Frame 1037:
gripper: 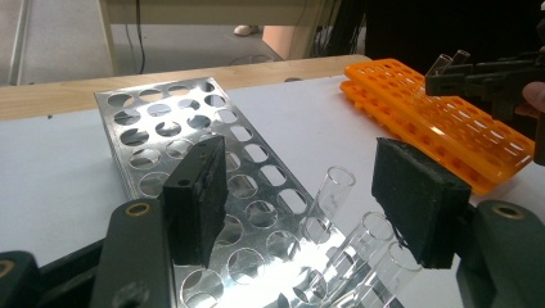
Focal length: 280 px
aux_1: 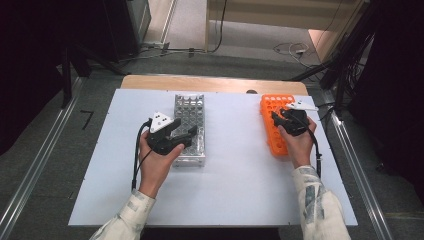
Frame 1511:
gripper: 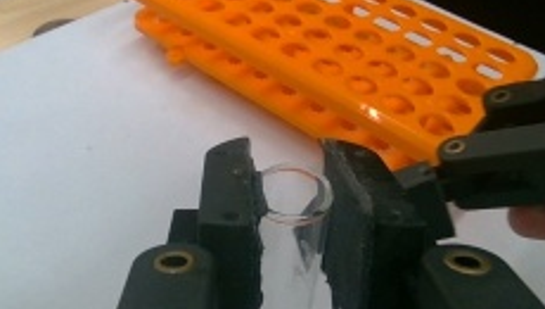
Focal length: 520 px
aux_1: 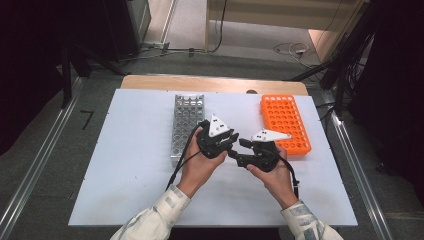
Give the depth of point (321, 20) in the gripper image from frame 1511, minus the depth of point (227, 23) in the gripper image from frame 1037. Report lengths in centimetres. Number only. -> -119.0
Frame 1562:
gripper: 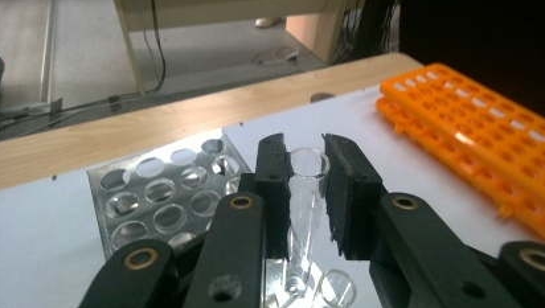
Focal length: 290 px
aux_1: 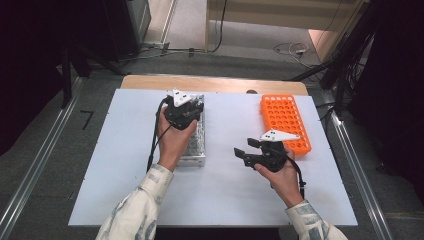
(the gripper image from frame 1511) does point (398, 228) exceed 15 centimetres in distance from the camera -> no
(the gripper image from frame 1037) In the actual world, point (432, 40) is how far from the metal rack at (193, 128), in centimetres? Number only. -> 121.3
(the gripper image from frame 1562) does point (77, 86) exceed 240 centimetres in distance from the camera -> no
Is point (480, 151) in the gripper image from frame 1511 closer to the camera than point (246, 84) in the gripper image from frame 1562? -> yes
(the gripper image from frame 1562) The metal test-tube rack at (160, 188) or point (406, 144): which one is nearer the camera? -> metal test-tube rack at (160, 188)
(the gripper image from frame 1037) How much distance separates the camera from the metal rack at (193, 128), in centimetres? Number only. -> 21.0
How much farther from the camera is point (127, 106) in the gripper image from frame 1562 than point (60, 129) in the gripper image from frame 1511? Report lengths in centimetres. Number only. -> 115.3
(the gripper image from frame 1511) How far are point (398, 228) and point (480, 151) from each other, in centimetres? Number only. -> 6.6
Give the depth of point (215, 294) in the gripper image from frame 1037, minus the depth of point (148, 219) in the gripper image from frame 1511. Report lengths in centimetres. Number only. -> -13.5
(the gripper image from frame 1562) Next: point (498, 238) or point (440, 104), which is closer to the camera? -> point (498, 238)
